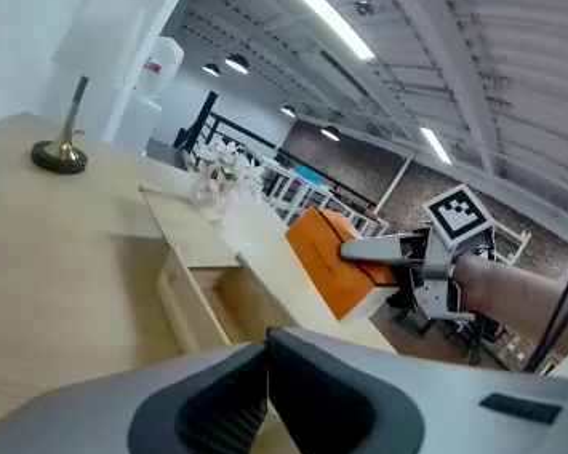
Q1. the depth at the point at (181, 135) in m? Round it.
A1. I'd say 4.5 metres.

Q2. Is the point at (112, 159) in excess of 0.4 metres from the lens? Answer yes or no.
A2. Yes

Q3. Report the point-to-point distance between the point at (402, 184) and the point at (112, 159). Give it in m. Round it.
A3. Best guess: 5.0 metres.

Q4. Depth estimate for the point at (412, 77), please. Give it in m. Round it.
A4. Its depth is about 3.0 metres.

